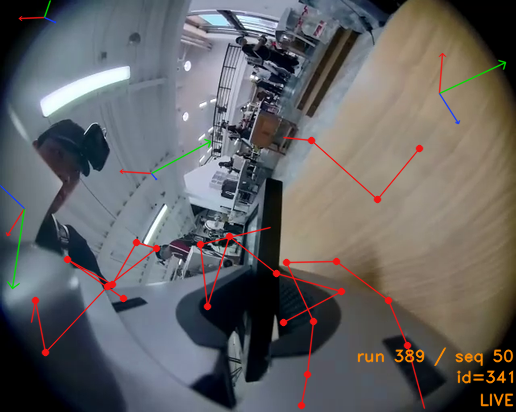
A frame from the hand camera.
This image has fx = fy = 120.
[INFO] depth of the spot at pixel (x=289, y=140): 2.18 m
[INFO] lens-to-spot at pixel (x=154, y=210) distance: 2.75 m
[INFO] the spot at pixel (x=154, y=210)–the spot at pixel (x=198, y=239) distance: 2.30 m
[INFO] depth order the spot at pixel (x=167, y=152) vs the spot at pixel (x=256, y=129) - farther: the spot at pixel (x=167, y=152)
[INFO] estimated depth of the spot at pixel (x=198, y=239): 1.70 m
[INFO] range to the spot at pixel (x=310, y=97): 1.37 m
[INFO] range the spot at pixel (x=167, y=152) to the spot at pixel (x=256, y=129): 2.52 m
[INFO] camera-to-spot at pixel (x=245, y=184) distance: 3.61 m
